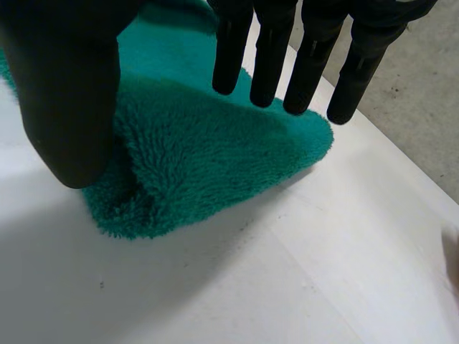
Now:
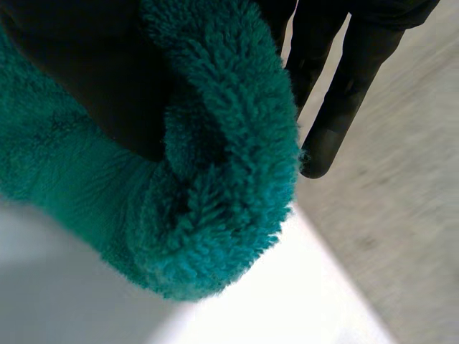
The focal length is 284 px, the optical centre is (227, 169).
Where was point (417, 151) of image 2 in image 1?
out of view
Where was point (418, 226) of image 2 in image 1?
[441, 64]
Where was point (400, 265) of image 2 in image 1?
[425, 105]
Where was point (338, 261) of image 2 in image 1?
[366, 116]
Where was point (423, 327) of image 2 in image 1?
[447, 152]
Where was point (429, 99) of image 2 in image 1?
out of view
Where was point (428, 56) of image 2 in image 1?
out of view
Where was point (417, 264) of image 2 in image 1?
[441, 100]
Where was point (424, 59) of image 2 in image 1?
out of view
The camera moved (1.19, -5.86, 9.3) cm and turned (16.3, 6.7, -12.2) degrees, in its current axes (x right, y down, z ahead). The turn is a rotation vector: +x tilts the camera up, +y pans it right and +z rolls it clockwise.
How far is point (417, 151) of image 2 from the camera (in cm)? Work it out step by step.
Same point in image 1: out of view, so can't triangulate
Depth by eye ≈ 51.7 cm
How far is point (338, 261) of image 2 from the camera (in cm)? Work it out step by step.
Same point in image 1: (366, 116)
Lens distortion: small
Corrected for the turn = (366, 116) rotated by (-16.3, -6.7, 12.2) degrees = (326, 223)
Parallax in y = 223 − 261 = -38 px
Pixels from centre = 223 − 169 = 54 px
Depth = (focal length × move down − pixels from centre × move ahead) ÷ parallax = (284 × (-5.86) − 54 × 9.3) ÷ (-38) = (-1664.24 − 502.2) ÷ (-38) = -2166.44 ÷ (-38) = 57.0 cm
